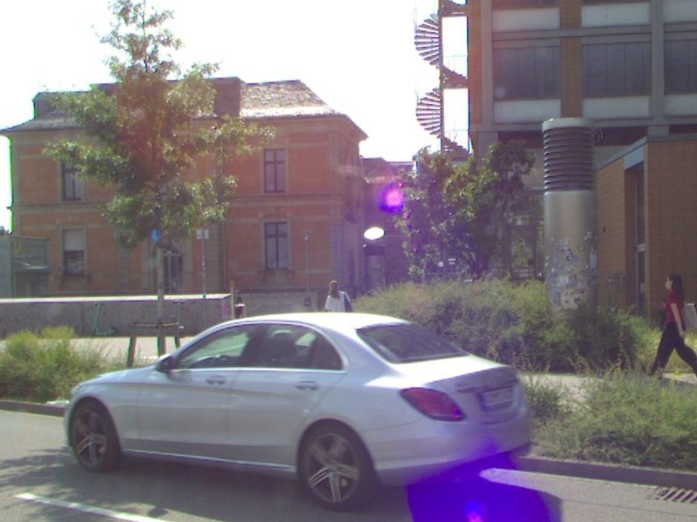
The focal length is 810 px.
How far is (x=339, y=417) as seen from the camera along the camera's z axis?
19.8ft

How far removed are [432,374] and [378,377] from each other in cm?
41

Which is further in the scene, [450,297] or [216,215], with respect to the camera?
[450,297]

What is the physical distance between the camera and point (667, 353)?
11620 mm

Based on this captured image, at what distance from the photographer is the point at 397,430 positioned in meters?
5.70

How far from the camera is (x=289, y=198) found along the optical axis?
4697cm

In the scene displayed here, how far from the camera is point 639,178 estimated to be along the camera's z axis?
75.1 ft

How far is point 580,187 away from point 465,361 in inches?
353

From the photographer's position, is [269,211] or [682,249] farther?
[269,211]

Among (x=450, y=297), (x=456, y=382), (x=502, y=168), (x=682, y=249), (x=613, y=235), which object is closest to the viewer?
(x=456, y=382)

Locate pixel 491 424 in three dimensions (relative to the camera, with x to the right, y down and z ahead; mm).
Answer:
(1010, 1102, 5598)

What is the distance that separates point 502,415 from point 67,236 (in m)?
47.8

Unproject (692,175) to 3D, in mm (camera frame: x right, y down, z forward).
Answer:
(8821, -2111, 20181)

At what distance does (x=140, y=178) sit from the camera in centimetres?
1173

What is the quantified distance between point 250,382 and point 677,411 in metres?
3.89

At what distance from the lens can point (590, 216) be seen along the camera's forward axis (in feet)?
46.5

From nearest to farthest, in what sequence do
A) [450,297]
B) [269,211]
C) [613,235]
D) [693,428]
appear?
[693,428] → [450,297] → [613,235] → [269,211]

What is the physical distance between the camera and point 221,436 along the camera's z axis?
266 inches

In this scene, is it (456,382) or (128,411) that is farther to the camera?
(128,411)

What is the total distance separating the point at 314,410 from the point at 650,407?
3.34 meters

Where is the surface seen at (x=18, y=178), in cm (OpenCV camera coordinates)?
(-1943, -466, 5053)

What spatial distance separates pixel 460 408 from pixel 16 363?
994 centimetres

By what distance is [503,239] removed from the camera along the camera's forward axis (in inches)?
1253
